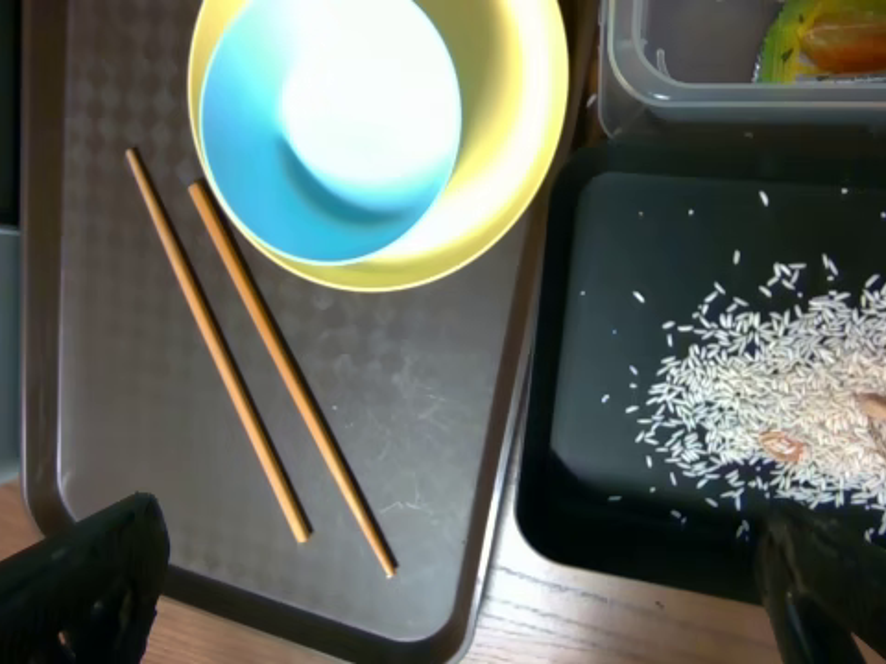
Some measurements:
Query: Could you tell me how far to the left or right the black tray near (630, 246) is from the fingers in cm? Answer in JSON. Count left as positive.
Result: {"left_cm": -8.0}
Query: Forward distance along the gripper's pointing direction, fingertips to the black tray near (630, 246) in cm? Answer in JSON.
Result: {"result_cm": 19.5}
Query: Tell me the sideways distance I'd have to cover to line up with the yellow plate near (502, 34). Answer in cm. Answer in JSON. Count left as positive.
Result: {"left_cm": -2.0}
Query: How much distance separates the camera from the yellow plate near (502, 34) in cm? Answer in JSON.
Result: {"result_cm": 26.9}
